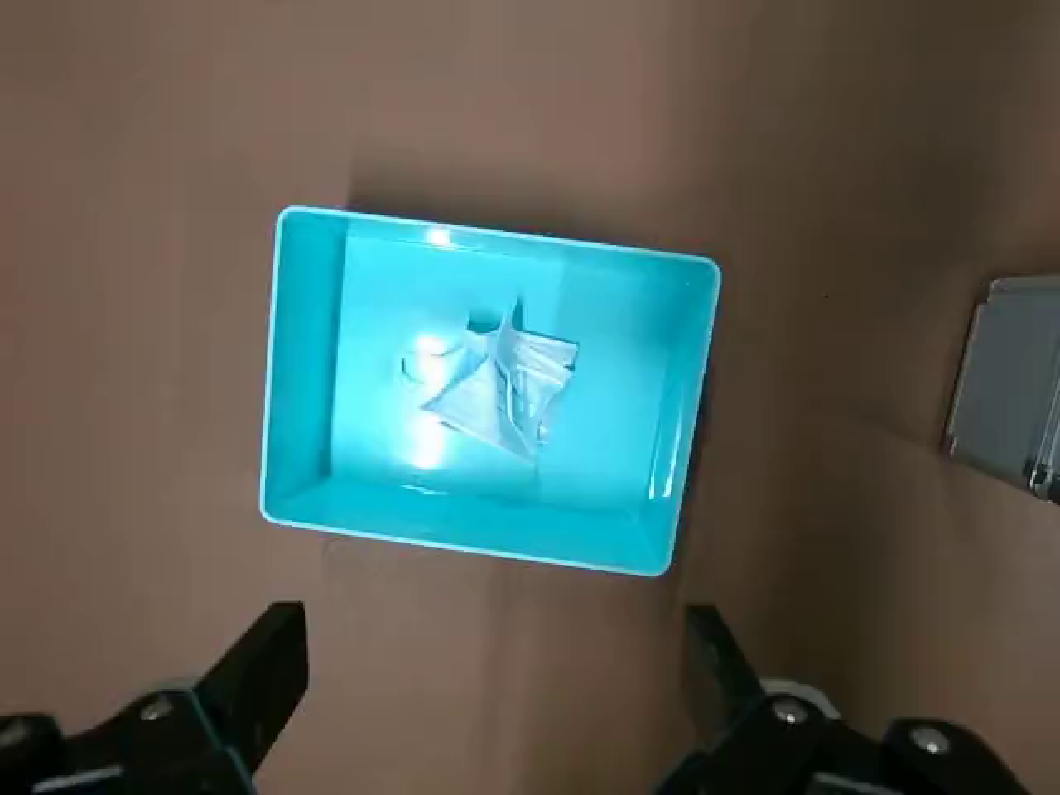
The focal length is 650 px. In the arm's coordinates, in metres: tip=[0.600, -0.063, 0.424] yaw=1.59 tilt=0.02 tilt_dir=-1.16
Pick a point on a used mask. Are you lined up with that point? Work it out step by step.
Used mask: at (489, 381)
Spot straight below the gripper: (541, 400)
Offset right in the image ≈ -0.041 m
Offset up in the image ≈ 0.022 m
Image right, in the arm's axes = (cos(yaw), sin(yaw)) = (cos(1.59), sin(1.59)) = (-0.019, 1.000)
Image up, in the arm's axes = (-sin(yaw), cos(yaw)) = (-1.000, -0.019)
Move = offset right × image right + offset up × image up = -0.041 × (-0.019, 1.000) + 0.022 × (-1.000, -0.019) = (-0.021, -0.041) m
New position = tip + move = (0.600, -0.063) + (-0.021, -0.041) = (0.579, -0.104) m
Distance to move = √((-0.021)² + (-0.041)²) = 0.046 m
Lined up (within 0.02 m)? 0.046 ≥ 0.02, so no
